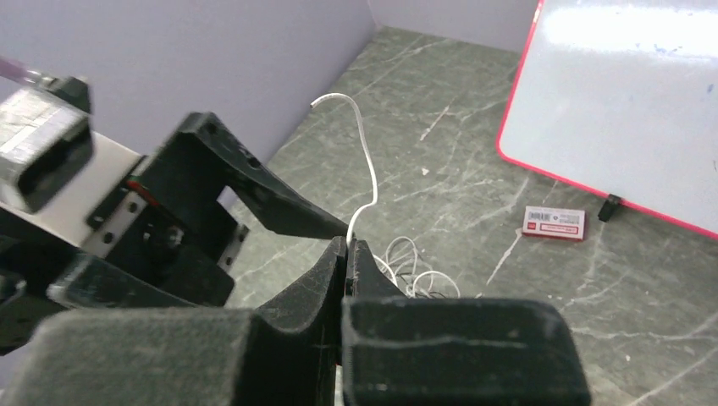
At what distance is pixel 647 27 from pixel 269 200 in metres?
0.433

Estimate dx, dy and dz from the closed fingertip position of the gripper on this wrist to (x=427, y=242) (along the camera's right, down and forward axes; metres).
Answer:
(0.096, 0.041, 0.389)

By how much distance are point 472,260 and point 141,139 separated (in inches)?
21.88

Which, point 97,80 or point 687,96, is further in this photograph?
point 97,80

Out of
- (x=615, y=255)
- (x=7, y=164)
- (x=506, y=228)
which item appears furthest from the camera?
(x=506, y=228)

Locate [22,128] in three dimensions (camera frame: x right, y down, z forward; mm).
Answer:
(-136, -29, 144)

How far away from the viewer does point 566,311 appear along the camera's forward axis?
425 mm

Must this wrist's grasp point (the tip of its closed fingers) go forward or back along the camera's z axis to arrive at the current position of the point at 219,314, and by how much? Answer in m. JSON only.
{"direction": "back", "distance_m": 0.116}

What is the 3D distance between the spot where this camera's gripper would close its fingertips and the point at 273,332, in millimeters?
109

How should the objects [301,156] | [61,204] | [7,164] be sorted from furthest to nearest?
[301,156] → [61,204] → [7,164]

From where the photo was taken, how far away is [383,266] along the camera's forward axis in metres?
0.548

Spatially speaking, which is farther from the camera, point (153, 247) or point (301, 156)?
point (301, 156)

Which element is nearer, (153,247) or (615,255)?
(153,247)

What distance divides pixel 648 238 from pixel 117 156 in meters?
0.522

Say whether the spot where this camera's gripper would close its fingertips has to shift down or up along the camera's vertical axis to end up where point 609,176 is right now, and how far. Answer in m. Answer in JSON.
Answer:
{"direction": "up", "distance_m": 0.049}

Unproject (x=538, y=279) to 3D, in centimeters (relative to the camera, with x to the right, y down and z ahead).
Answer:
(21.4, 9.7, 45.4)

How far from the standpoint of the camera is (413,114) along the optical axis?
0.664 m

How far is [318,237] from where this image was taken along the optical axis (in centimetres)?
25.7

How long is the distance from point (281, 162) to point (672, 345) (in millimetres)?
659

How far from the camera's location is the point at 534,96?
485 millimetres

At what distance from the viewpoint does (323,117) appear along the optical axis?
2.504ft

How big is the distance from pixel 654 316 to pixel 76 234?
510 mm

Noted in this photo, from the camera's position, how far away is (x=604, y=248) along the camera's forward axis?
440mm

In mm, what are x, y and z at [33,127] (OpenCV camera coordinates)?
(-134, -30, 147)

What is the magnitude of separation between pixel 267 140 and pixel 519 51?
50.8 cm

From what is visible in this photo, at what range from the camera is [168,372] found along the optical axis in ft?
0.098

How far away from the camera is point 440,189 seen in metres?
0.571
